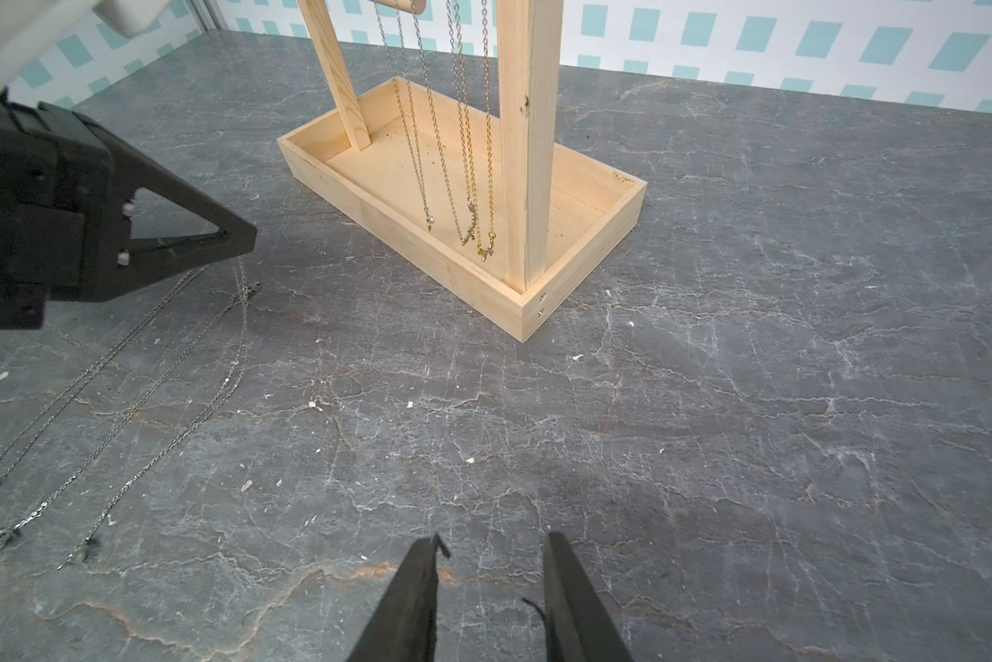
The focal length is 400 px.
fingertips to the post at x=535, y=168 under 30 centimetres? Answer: yes
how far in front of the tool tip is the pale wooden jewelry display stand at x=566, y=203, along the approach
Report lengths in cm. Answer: 30.9
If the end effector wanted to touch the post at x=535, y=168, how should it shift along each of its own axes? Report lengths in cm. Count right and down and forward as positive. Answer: (2.2, -7.2, 15.6)
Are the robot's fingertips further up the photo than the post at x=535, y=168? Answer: no
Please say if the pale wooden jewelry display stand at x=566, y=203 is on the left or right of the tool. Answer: right
